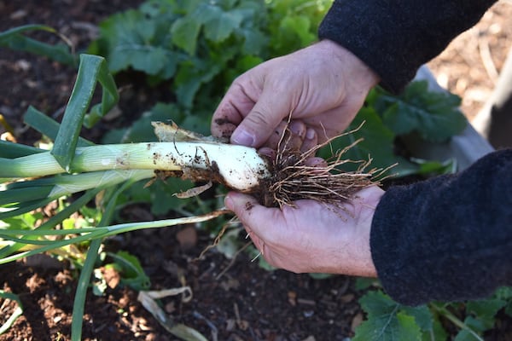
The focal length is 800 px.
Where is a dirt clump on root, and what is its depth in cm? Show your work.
Pixel: (314, 176)
Edge pixels: (261, 182), (386, 170)
Apparent size = √((386 - 261)² + (182 - 170)²) = 126 px
True size ≈ 11.0 cm
Distance from the camera = focal length × true size / apparent size = 800 × 11.0 / 126 = 69.8 cm
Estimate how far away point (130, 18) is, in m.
0.933
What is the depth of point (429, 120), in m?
0.882
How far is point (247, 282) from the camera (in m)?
0.785
